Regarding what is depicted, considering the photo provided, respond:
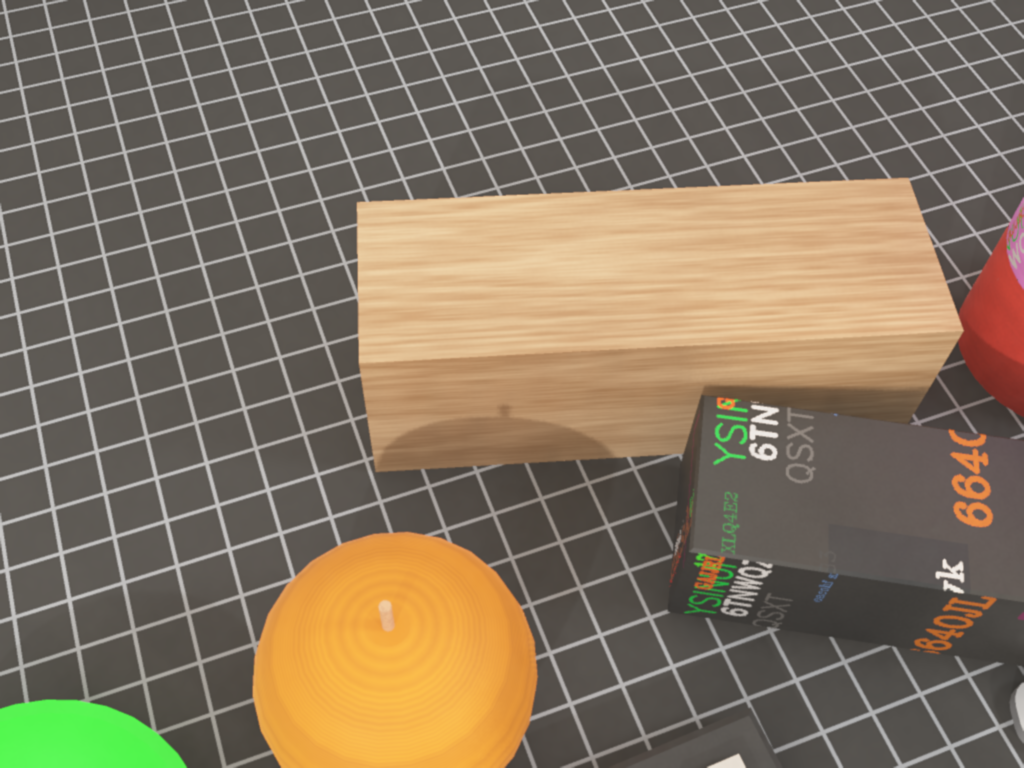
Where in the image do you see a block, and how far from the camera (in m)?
(639, 316), 0.286 m

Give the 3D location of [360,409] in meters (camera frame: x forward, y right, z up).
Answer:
(0.333, -0.043, -0.007)

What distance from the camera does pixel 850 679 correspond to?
29.3 centimetres

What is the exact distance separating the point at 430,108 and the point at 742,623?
0.206m

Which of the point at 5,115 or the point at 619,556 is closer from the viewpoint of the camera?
the point at 619,556

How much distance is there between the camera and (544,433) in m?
0.312

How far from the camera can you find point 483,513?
1.036ft

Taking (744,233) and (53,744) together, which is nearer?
(53,744)

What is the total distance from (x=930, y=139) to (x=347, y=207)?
0.200 meters

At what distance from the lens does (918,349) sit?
29.2cm

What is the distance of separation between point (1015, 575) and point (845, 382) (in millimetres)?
64

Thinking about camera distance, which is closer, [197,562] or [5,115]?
[197,562]

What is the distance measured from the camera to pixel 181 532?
0.310 metres

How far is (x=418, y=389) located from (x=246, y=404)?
69mm

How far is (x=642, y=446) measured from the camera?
0.322 m

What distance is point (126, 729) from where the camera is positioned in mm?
262

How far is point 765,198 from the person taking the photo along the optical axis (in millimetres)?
309

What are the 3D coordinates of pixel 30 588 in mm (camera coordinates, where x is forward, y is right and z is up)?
(301, -125, -53)
